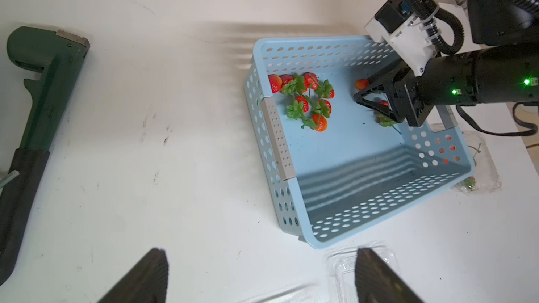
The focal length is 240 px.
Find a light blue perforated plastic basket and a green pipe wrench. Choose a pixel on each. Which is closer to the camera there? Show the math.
Light blue perforated plastic basket: at (346, 175), depth ≈ 35.4 cm
Green pipe wrench: at (46, 52), depth ≈ 24.3 cm
Depths: 24.3 < 35.4
Answer: green pipe wrench
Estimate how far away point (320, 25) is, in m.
0.437
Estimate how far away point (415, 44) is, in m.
0.306
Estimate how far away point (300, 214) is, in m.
0.226
